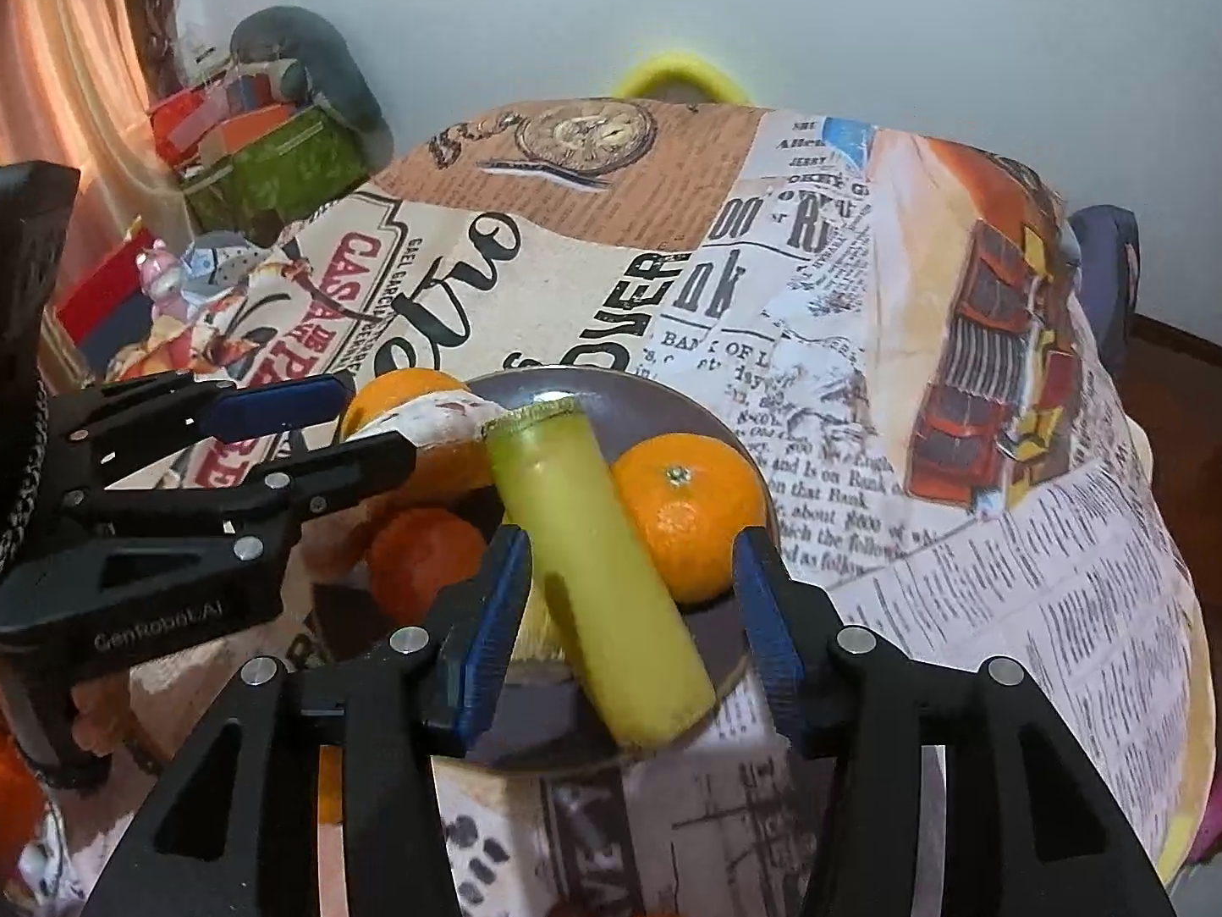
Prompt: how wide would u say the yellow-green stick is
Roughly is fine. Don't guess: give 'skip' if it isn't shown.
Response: 3cm

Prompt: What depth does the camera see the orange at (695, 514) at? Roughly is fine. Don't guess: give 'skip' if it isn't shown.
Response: 17cm

